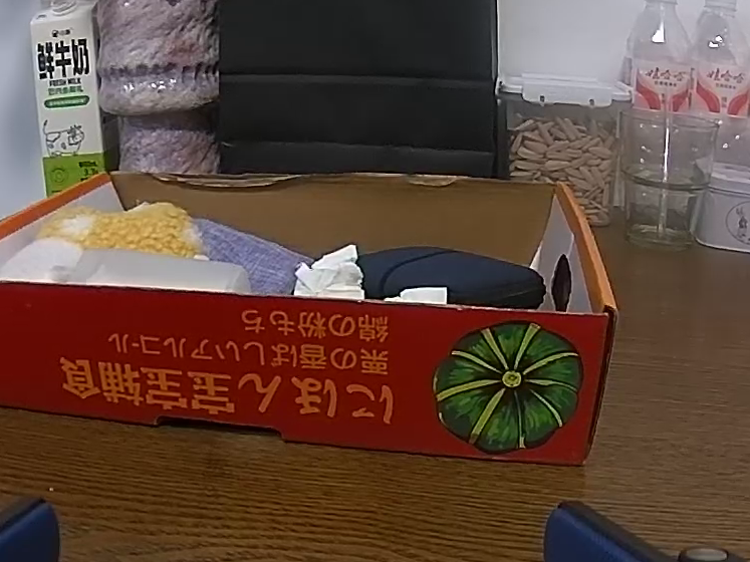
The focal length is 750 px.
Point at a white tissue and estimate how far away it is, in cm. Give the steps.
Pixel: (333, 277)
Endpoints: (296, 271), (360, 271)
Size in the image = 360 - 296 = 64 px
True size ≈ 3.3 cm
Distance = focal length · true size / size in the image = 750 · 3.3 / 64 = 38.7 cm
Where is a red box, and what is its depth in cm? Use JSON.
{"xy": [401, 376], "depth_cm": 30.0}
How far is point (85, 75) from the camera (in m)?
0.74
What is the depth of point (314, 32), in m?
0.64
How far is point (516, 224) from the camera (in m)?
0.49
